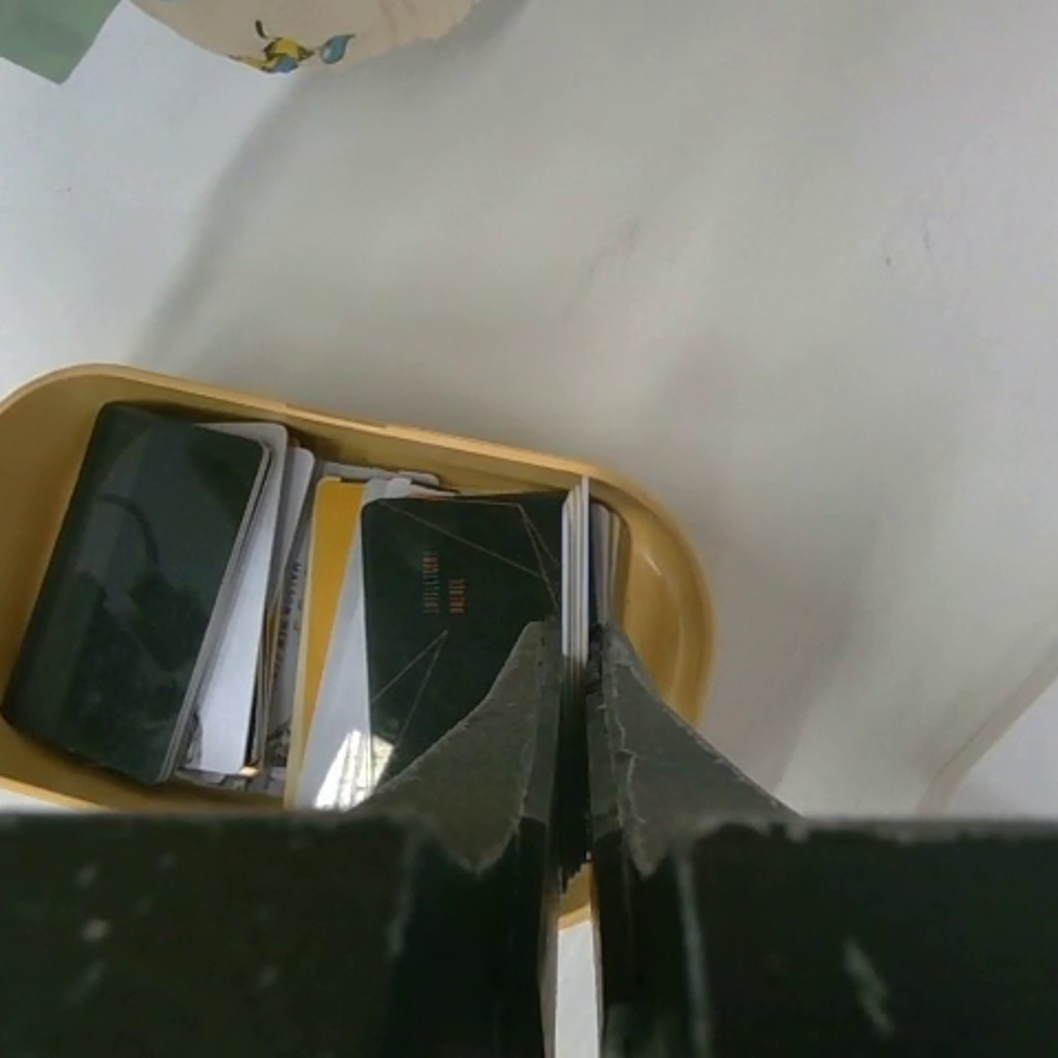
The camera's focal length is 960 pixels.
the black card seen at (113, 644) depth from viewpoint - 23.3 cm
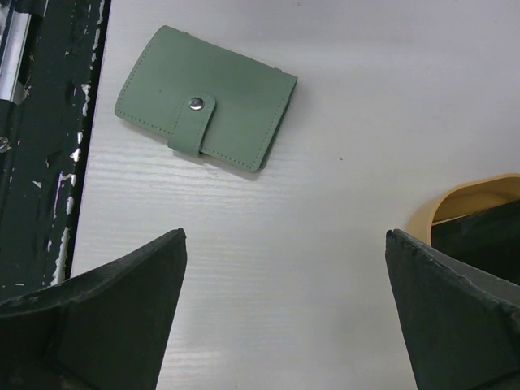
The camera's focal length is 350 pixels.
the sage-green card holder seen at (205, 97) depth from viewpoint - 23.2 cm
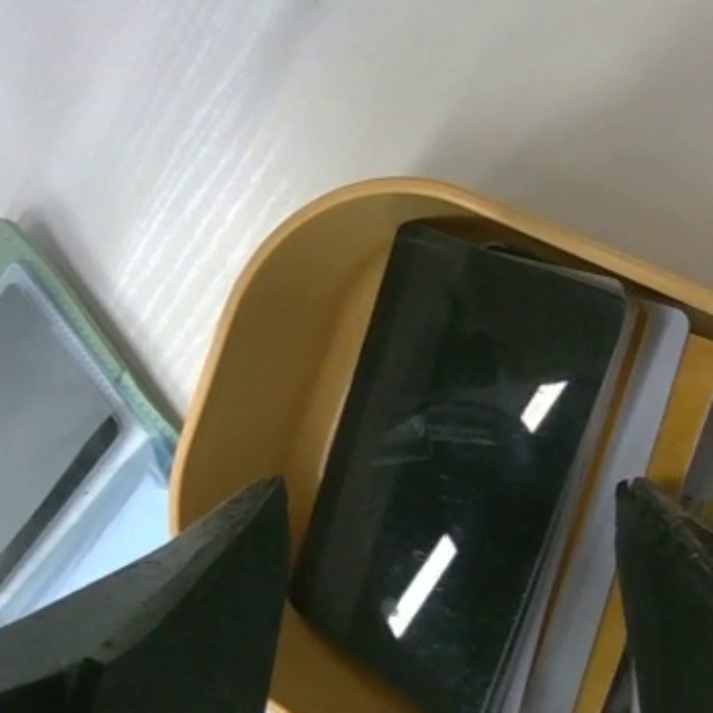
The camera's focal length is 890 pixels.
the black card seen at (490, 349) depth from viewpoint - 15.9 cm
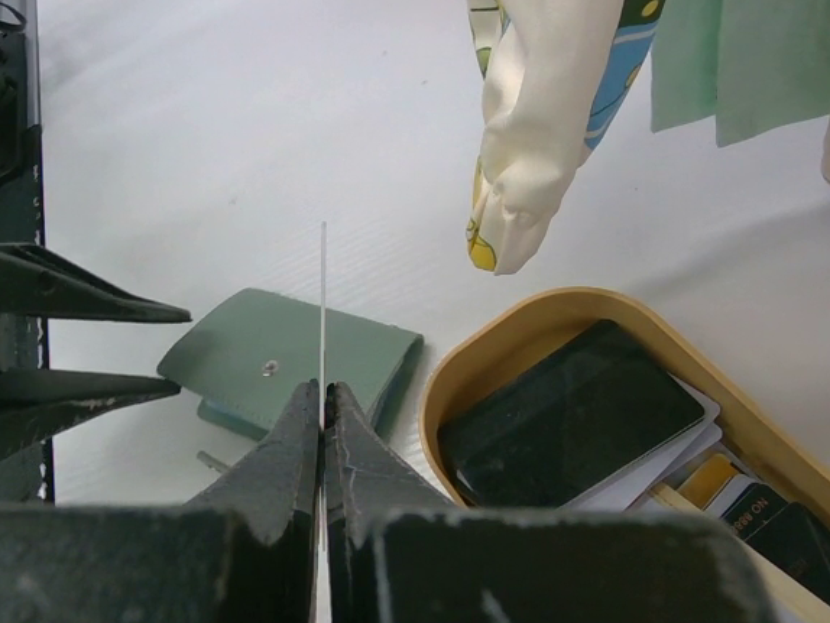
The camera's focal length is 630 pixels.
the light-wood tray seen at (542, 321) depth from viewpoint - 25.7 cm
